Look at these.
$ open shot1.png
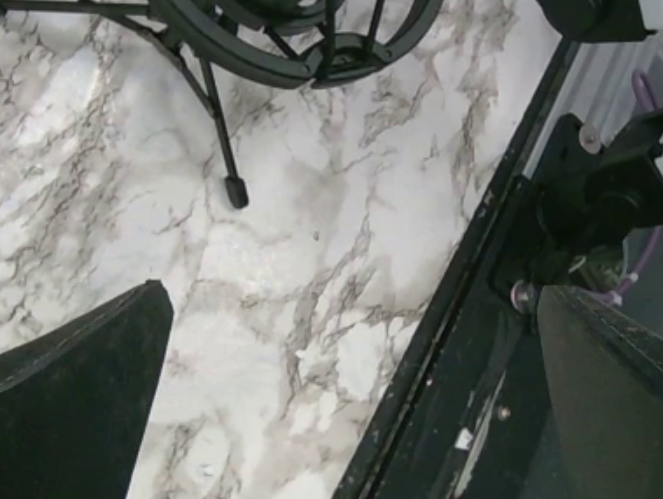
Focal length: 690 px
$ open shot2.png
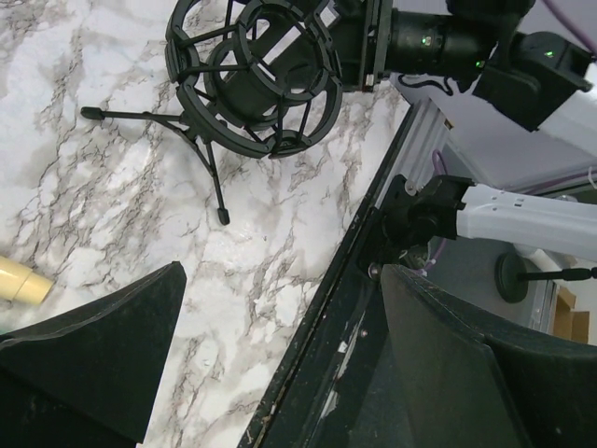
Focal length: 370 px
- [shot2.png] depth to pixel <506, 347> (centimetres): 6.6
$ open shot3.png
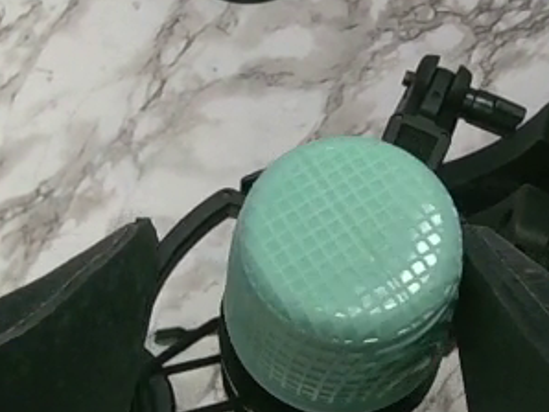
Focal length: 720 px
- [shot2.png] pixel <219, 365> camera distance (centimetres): 43.0
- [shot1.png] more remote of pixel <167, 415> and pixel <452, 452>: pixel <452, 452>
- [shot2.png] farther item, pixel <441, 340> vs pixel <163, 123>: pixel <163, 123>
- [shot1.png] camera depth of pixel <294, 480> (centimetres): 46.2
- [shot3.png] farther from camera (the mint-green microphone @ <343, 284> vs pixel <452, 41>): pixel <452, 41>
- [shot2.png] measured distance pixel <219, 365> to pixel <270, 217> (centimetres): 19.8
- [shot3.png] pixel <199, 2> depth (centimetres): 56.8
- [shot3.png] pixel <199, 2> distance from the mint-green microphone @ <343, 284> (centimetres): 48.9
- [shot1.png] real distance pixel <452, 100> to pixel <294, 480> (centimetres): 32.3
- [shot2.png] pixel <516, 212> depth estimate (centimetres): 44.9
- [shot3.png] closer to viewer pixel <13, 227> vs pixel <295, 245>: pixel <295, 245>
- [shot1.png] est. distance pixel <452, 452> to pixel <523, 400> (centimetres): 8.2
